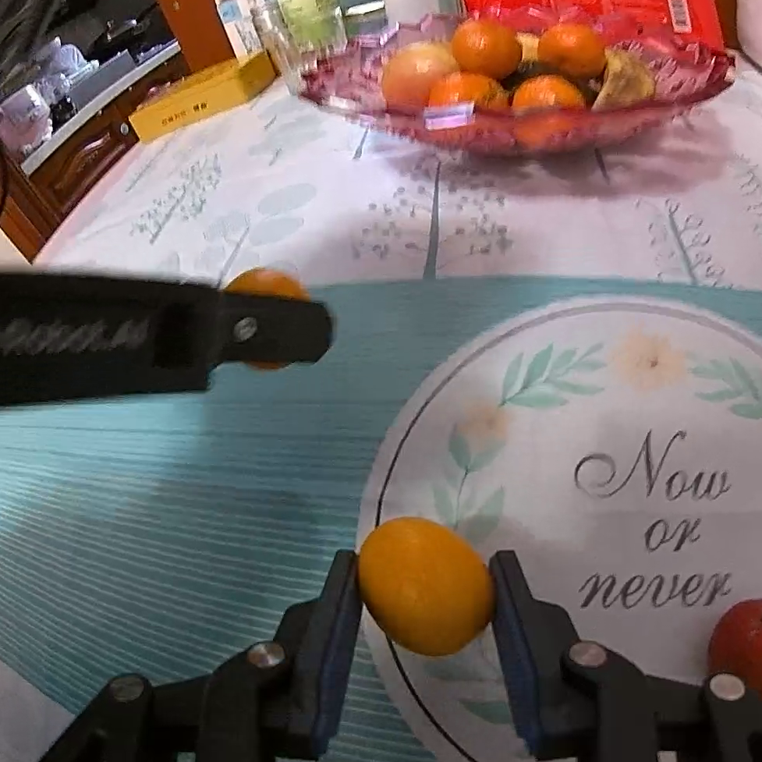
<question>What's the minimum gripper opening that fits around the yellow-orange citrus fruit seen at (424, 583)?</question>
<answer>~0.029 m</answer>
